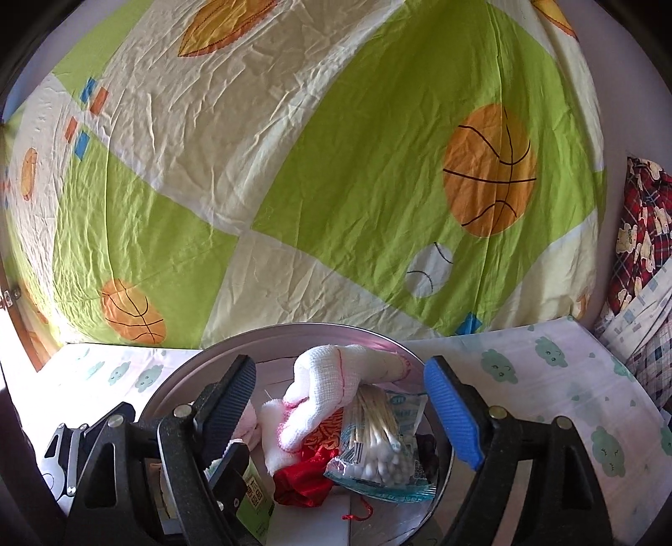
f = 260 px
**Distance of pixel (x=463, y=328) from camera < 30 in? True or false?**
true

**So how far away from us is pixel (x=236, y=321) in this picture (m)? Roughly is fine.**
approximately 0.35 m

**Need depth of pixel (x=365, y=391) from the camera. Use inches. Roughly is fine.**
approximately 7 in

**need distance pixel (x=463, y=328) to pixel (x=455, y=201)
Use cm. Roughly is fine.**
approximately 18 cm

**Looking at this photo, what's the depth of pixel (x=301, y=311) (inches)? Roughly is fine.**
approximately 13 in

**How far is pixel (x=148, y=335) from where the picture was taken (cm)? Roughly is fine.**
approximately 36 cm

